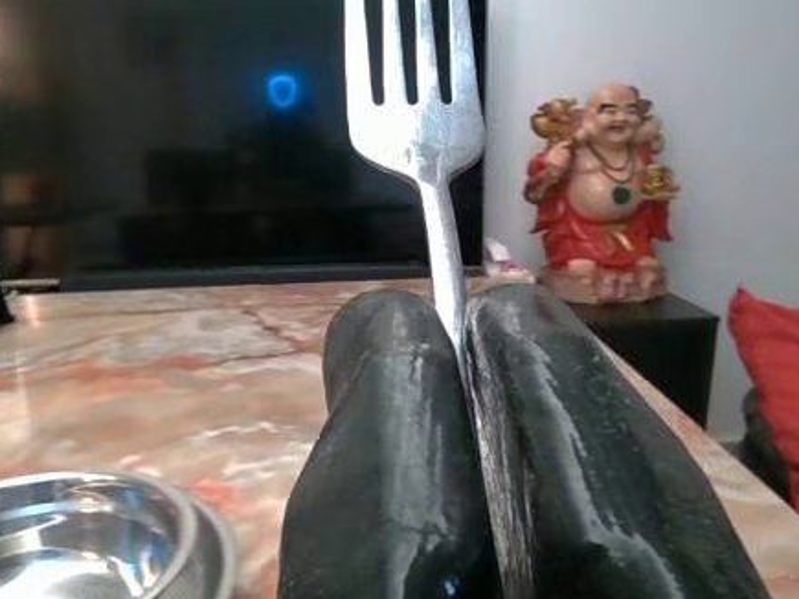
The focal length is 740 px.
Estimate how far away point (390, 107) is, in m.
0.120
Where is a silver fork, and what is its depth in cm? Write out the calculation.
Location: (425, 140)
Endpoints: (355, 148), (484, 134)
Size in pixels = √((484 − 355)² + (148 − 134)²) = 130 px
Physical size ≈ 2.2 cm
Distance from the camera = focal length × physical size ÷ size in pixels = 740 × 2.2 ÷ 130 = 12.5 cm
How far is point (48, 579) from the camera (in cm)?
33.3
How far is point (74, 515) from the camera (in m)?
0.354
